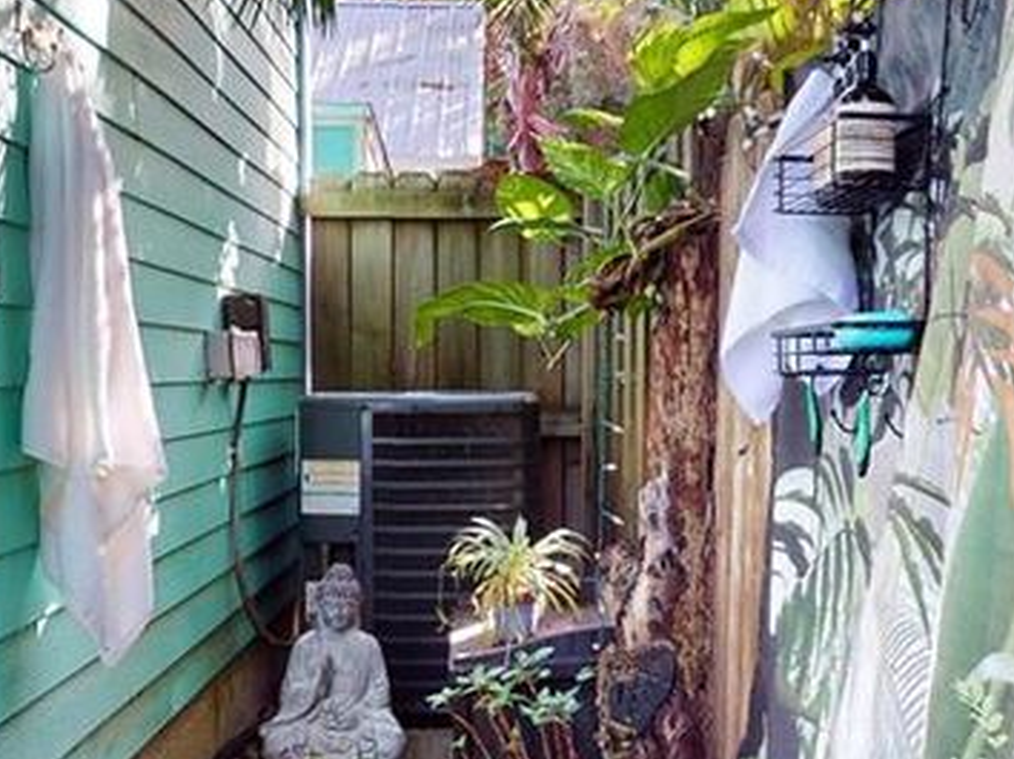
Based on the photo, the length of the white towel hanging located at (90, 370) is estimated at 1.01 m.
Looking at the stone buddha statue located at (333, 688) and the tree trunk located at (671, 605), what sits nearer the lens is the tree trunk.
